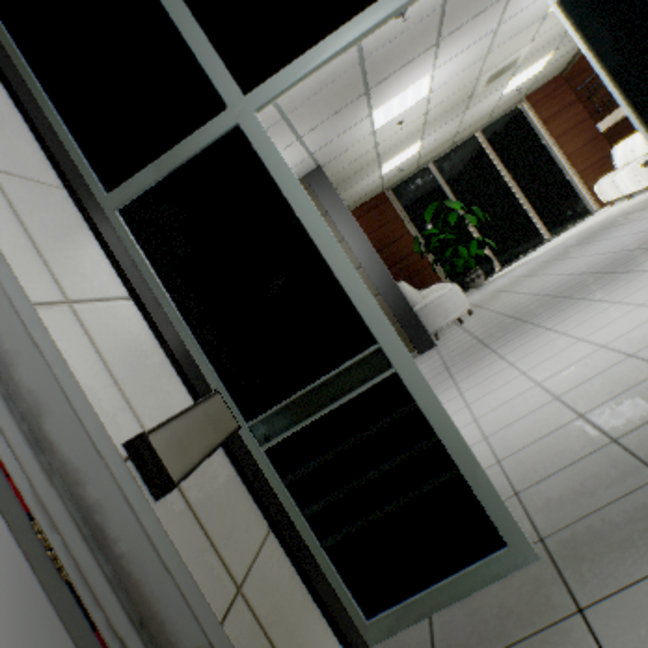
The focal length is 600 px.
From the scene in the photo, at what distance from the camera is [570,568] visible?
2103 millimetres

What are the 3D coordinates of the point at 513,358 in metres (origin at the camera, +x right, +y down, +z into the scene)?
(1.67, 0.29, 5.44)

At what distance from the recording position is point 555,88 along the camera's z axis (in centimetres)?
1443

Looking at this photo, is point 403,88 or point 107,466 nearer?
point 107,466

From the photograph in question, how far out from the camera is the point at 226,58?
230 centimetres

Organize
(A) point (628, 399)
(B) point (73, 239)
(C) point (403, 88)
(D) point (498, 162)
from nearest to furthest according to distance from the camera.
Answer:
(B) point (73, 239) < (A) point (628, 399) < (C) point (403, 88) < (D) point (498, 162)

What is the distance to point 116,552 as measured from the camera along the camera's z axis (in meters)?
1.51

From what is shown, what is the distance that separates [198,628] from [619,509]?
1580 mm

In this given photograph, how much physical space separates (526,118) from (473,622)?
1471 centimetres

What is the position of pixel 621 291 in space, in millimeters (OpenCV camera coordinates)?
(2619, -308, 5417)

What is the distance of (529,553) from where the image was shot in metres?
2.27

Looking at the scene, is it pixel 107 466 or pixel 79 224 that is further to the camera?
pixel 79 224

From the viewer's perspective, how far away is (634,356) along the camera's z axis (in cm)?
367

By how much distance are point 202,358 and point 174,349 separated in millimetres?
152

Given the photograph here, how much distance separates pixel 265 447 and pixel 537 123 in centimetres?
1438

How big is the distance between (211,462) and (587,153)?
1482 cm

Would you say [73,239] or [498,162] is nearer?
[73,239]

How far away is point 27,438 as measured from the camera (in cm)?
148

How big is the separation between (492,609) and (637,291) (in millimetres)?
3768

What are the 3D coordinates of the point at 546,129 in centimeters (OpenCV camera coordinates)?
(538, -478, 1454)

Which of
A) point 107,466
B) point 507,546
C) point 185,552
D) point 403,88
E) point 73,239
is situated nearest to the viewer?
point 107,466

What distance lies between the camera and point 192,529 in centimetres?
174

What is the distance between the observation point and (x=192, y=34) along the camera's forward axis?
2.28 m
